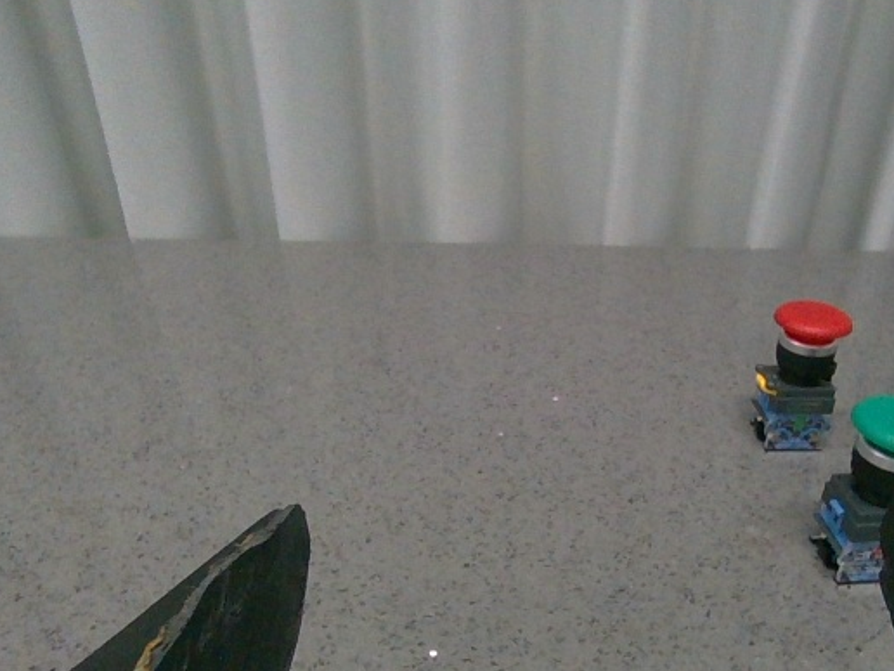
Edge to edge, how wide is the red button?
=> Approx. 3.6 centimetres
